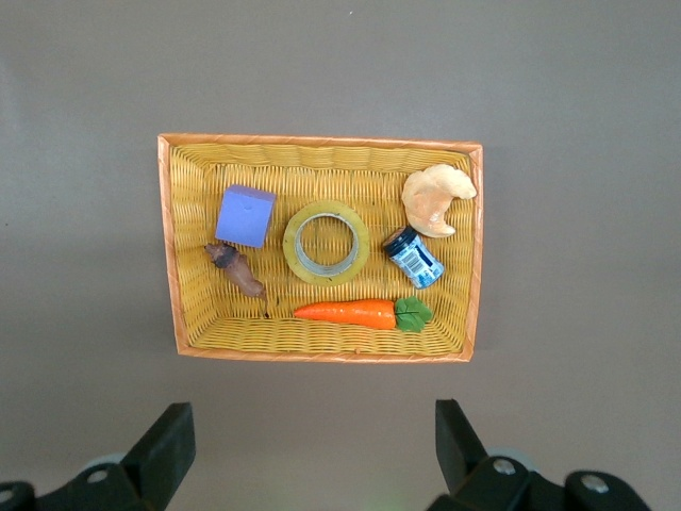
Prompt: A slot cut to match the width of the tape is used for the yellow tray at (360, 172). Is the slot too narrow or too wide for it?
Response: too narrow

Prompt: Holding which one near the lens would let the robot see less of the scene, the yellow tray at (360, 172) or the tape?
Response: the yellow tray

